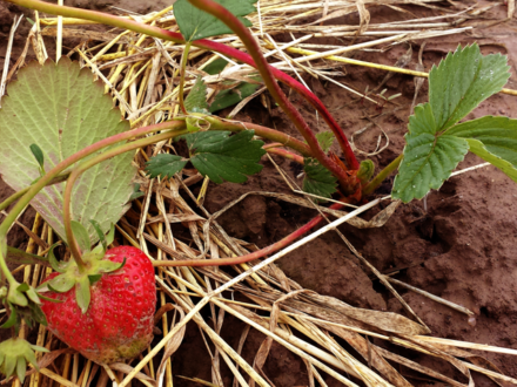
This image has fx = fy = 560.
Quick question, how long is the strawberry calyx seen at (80, 275)? Reply in plain English.
Answer:
From one end to the other, the strawberry calyx seen at (80, 275) is roughly 0.030 m.
How far are the strawberry calyx seen at (80, 275) and the ripe red strawberry seen at (108, 311) from each other? Reply in plain English.
Answer:
The strawberry calyx seen at (80, 275) and the ripe red strawberry seen at (108, 311) sit about 0.015 m from each other.
What's the actual width across the ripe red strawberry seen at (108, 311)? Reply in plain English.
Answer:
From the image, the width of the ripe red strawberry seen at (108, 311) is estimated at 0.037 m.
